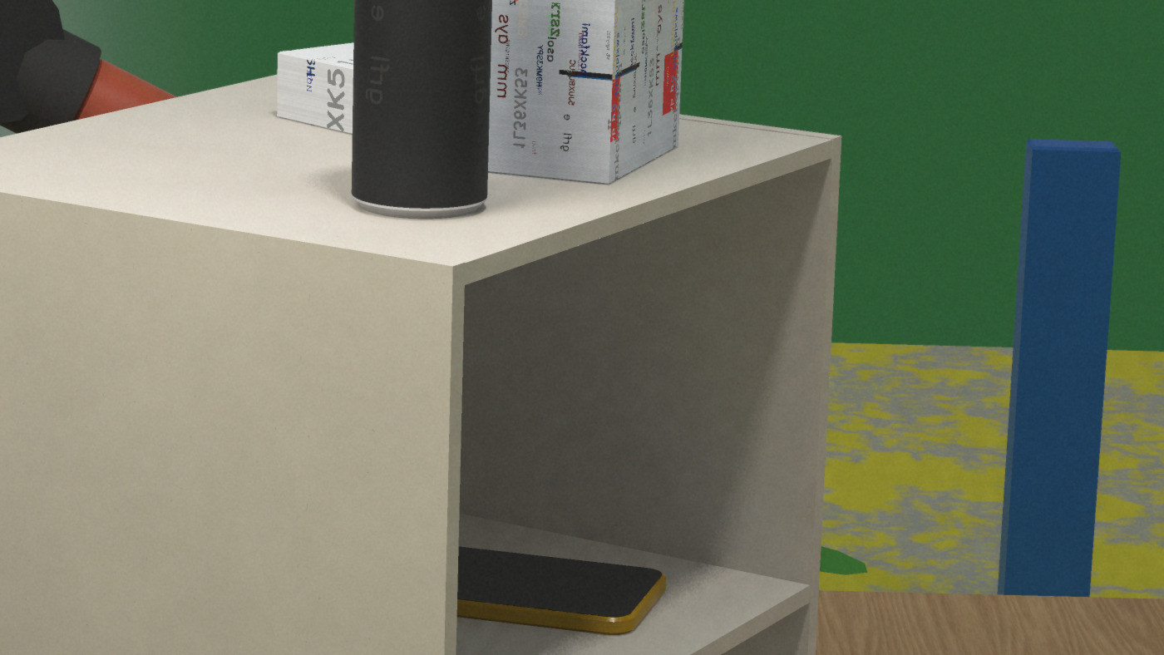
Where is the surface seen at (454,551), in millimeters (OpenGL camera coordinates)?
(-47, -83, -1258)

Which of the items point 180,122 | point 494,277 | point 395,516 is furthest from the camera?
point 494,277

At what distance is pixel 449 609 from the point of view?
1.261 metres

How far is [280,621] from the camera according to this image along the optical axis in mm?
1298

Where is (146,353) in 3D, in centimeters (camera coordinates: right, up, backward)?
(-16.8, -1.0, -130.6)

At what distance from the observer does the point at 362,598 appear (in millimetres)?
1277

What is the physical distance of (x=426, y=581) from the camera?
1260 mm

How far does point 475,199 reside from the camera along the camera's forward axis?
1.311 m

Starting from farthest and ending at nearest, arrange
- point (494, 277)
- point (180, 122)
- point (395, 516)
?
1. point (494, 277)
2. point (180, 122)
3. point (395, 516)

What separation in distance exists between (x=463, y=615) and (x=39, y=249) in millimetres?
273

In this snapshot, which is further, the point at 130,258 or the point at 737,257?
the point at 737,257

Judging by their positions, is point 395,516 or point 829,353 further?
point 829,353

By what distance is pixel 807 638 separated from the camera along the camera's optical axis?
5.077 feet

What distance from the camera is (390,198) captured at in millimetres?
1301

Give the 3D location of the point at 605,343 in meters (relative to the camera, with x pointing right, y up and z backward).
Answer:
(0.011, -0.008, -1.571)

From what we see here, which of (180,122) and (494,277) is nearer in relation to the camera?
(180,122)

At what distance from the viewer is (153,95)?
178.3 centimetres

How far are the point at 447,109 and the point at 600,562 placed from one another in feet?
1.107

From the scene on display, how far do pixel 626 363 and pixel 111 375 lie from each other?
0.323m

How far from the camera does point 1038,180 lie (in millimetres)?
4421

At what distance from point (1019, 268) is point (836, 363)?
4.933ft

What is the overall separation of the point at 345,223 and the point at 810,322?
0.968 ft

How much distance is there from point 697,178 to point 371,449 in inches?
8.48
